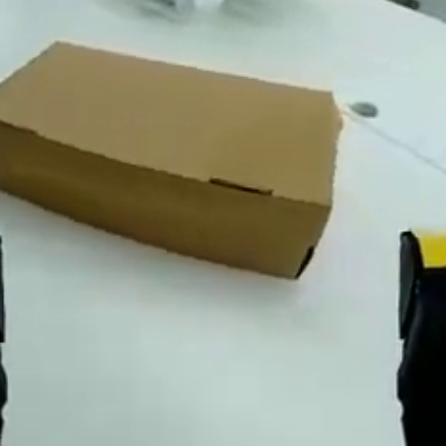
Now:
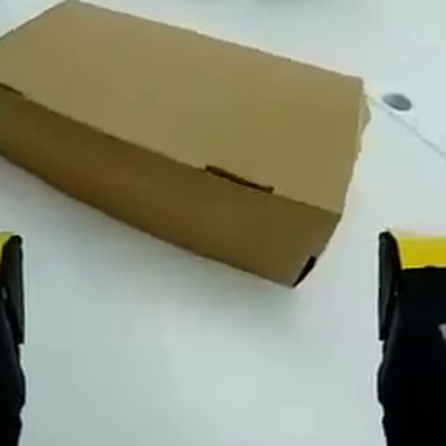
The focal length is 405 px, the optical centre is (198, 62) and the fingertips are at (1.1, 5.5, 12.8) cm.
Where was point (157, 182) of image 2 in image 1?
[160, 199]
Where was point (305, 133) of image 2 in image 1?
[289, 143]
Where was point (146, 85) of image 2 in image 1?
[144, 115]
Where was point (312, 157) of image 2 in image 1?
[297, 163]
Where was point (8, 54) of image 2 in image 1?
[12, 97]
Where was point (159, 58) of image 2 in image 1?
[151, 90]
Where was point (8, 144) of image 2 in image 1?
[17, 181]
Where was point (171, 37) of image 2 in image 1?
[158, 70]
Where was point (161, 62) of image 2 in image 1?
[153, 93]
